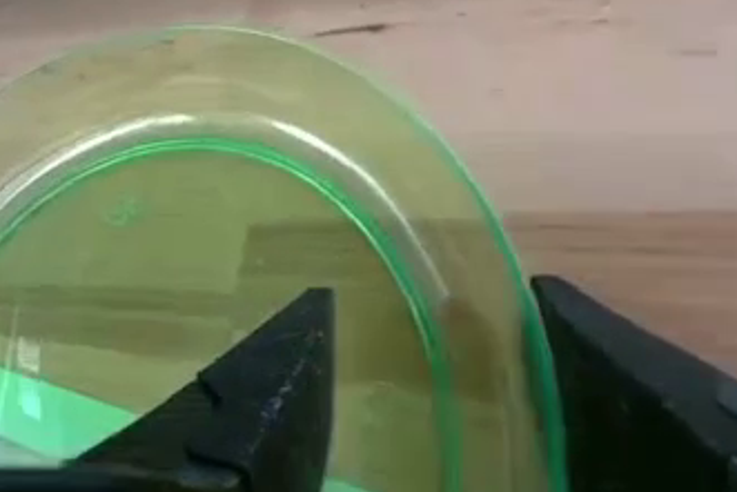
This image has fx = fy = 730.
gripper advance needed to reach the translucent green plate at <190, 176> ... 2.5 centimeters
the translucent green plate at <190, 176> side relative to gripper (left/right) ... left
